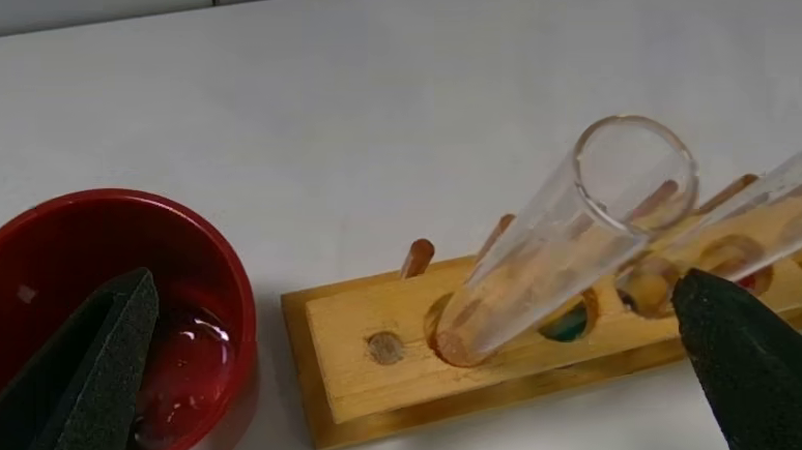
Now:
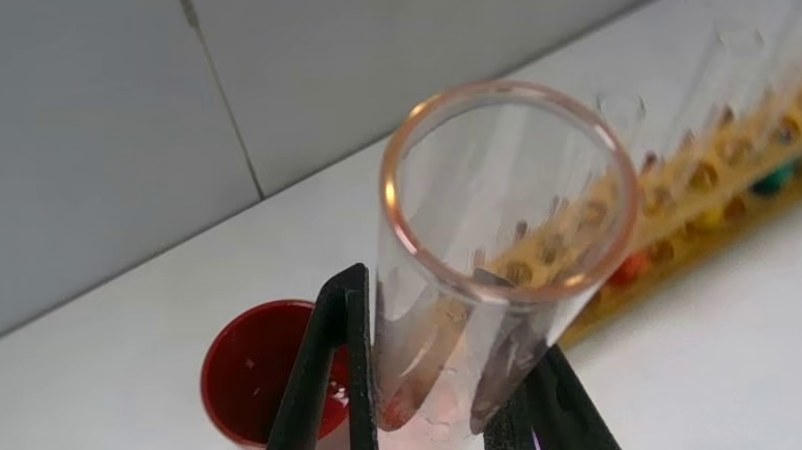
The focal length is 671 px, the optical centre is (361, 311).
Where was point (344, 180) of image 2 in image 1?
[343, 20]
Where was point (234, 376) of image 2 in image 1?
[37, 288]
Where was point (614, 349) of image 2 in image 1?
[632, 415]
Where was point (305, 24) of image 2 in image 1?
out of view
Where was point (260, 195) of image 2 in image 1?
out of view
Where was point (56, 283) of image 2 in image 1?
out of view
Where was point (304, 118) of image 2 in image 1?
out of view
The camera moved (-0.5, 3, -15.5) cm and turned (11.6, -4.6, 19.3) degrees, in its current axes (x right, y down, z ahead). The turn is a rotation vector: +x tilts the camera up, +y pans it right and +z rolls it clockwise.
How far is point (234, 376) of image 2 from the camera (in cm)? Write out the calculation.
Same point in image 1: (37, 288)
Lens distortion: small
Without the rotation = (37, 288) rotated by (-11.6, 4.6, -19.3) degrees = (125, 521)
Disparity in y = 521 - 376 = 145 px
Pixels from centre = 521 - 311 = 210 px
Depth = (focal length * move down - pixels from centre * move ahead) / disparity = (671 * 3 - 210 * (-15.5)) / 145 = (2013 - (-3255)) / 145 = 5268 / 145 = 36.3 cm
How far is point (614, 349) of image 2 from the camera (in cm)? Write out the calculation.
Same point in image 1: (632, 415)
Lens distortion: small
Without the rotation = (632, 415) rotated by (-11.6, 4.6, -19.3) degrees = (753, 450)
Disparity in x = 753 - 614 = 139 px
Pixels from centre = 753 - 361 = 392 px
Depth = (focal length * move right - pixels from centre * move ahead) / disparity = (671 * (-0.5) - 392 * (-15.5)) / 139 = (-335.5 - (-6076)) / 139 = 5740.5 / 139 = 41.3 cm
